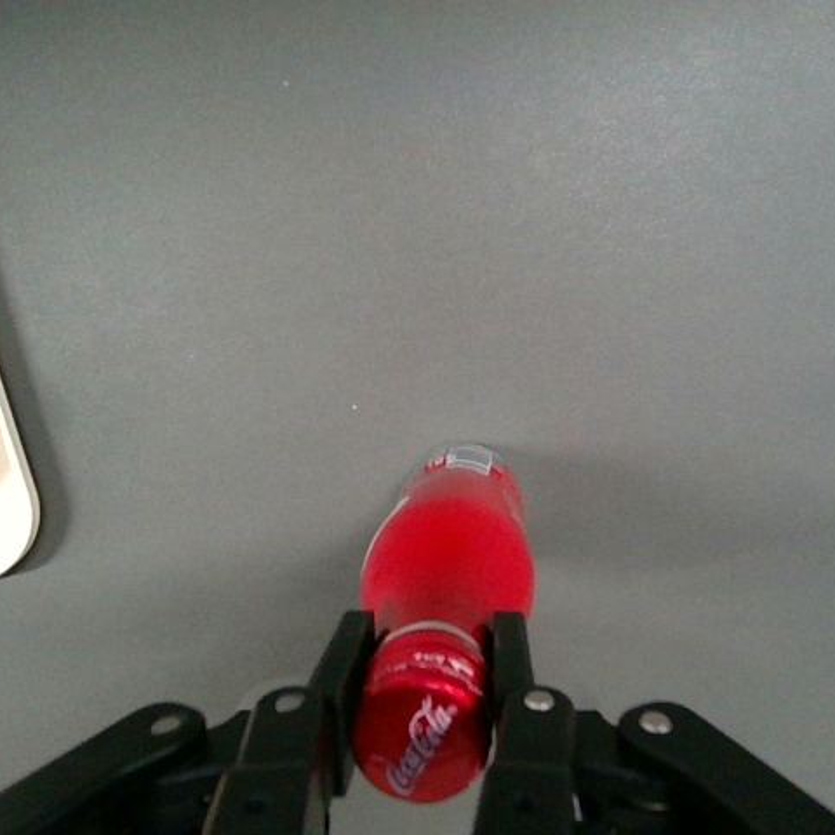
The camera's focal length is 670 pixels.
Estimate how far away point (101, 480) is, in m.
0.301
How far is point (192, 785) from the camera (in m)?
0.083
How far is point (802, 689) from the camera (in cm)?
30.5
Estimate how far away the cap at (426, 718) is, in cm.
11.7
